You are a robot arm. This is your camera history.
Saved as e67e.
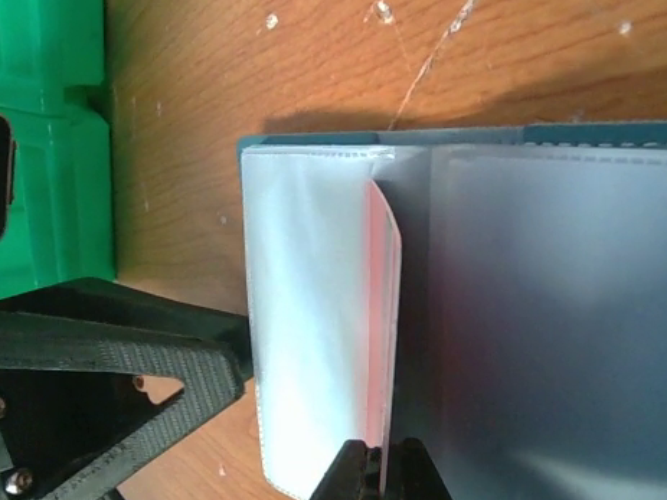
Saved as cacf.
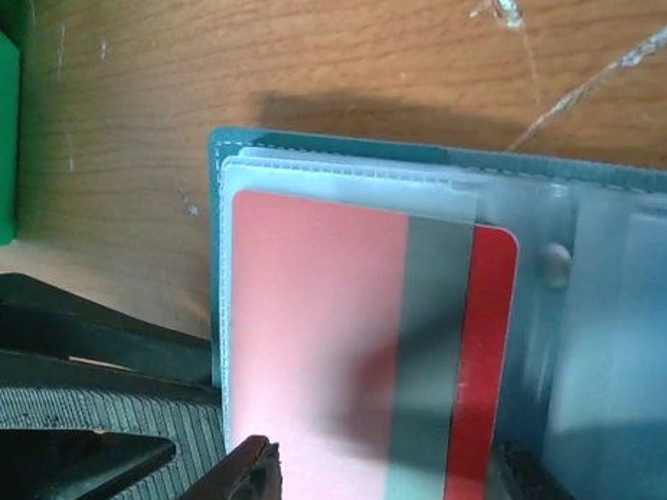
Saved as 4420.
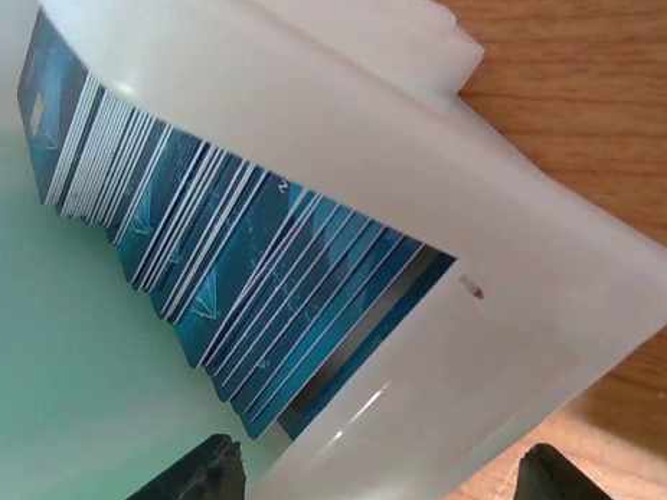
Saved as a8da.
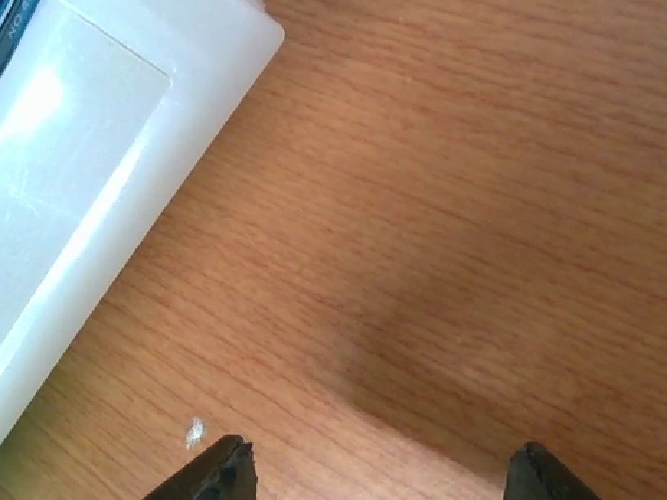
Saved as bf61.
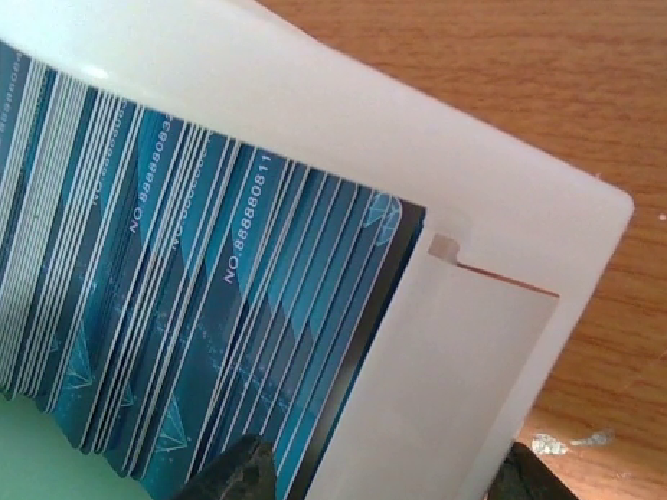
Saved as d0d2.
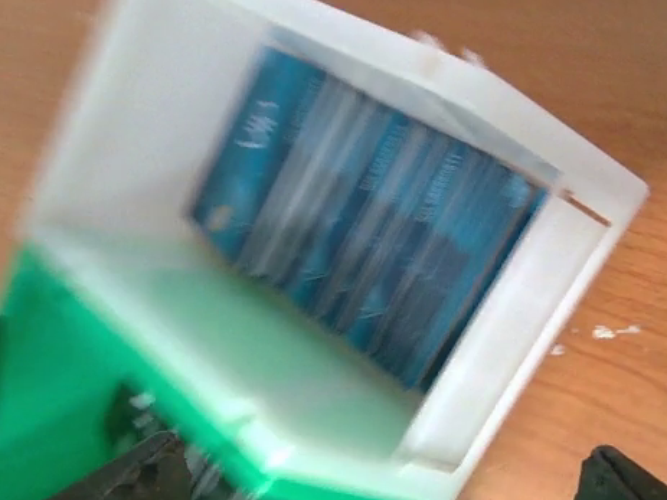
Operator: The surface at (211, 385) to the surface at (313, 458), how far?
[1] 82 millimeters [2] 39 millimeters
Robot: 2
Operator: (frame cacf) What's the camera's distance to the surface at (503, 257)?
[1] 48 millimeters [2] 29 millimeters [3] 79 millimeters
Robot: 3
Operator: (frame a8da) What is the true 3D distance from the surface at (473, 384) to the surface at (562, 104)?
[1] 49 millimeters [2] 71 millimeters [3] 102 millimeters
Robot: 1
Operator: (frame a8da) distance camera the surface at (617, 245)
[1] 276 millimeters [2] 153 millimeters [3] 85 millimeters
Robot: 3
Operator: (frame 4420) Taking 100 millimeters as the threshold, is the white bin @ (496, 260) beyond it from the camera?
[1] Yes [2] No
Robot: 2
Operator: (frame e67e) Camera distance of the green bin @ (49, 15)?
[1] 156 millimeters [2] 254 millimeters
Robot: 2
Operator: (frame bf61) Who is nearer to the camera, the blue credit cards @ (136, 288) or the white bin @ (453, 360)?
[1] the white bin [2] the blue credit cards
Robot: 1
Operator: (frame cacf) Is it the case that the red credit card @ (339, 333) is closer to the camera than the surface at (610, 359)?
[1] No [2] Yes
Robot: 1
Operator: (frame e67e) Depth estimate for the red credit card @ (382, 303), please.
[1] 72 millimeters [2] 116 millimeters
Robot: 2
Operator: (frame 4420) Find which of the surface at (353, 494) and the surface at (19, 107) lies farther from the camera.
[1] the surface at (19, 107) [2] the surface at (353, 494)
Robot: 1
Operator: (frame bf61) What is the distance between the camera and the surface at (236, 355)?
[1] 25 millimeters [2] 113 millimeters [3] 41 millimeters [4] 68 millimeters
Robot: 2
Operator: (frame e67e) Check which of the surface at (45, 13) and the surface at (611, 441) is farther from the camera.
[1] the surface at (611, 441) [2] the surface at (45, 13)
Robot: 2
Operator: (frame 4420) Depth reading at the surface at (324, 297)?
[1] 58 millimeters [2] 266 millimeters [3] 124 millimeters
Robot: 3
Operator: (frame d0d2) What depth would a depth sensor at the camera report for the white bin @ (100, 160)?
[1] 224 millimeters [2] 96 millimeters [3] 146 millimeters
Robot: 1
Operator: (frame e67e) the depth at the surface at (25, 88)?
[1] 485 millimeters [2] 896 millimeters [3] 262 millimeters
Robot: 3
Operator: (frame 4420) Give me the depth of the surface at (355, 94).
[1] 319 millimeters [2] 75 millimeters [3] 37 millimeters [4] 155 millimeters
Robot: 2
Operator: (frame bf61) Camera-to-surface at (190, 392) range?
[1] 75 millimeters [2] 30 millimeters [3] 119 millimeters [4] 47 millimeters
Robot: 3
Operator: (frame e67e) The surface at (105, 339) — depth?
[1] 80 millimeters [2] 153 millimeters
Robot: 2
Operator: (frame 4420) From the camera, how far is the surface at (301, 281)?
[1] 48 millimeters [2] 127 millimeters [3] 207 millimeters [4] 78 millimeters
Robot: 2
